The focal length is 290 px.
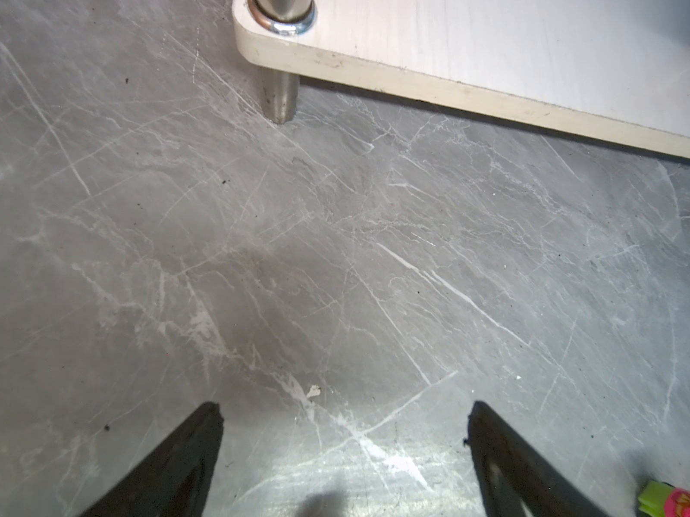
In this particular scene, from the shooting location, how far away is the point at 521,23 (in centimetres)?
16.8

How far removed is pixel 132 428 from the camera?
0.141 meters

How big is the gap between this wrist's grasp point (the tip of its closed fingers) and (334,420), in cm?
7.5

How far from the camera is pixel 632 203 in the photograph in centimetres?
25.4

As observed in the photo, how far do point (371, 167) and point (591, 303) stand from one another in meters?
0.194

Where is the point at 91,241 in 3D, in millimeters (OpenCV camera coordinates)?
(-132, -8, 152)

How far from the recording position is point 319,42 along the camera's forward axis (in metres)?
0.132

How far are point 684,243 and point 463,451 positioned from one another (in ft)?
0.907

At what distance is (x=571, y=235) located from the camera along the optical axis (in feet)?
0.754

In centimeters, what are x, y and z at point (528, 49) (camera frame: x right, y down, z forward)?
(10.6, -11.3, 16.4)

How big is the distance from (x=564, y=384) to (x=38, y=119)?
0.357m

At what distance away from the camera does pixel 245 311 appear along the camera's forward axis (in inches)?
6.41

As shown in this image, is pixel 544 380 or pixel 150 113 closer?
pixel 150 113

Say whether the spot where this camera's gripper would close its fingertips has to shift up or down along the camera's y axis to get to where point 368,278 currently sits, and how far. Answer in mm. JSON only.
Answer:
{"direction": "up", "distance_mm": 37}

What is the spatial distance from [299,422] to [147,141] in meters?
0.173

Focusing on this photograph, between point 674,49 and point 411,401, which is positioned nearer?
point 411,401

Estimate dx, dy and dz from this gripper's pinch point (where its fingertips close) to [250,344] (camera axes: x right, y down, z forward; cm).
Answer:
(-5.2, -0.5, 6.4)

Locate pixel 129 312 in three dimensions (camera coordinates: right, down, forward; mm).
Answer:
(-111, 26, 150)

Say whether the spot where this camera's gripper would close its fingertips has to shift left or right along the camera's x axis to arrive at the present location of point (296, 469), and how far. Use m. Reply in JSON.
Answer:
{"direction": "left", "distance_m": 0.026}

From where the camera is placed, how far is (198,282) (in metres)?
0.160

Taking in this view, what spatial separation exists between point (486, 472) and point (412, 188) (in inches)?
6.22

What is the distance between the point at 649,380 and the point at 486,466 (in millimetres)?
230

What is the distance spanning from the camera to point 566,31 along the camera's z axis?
0.578 ft

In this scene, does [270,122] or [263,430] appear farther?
[270,122]

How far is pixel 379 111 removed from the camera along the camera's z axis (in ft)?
0.691
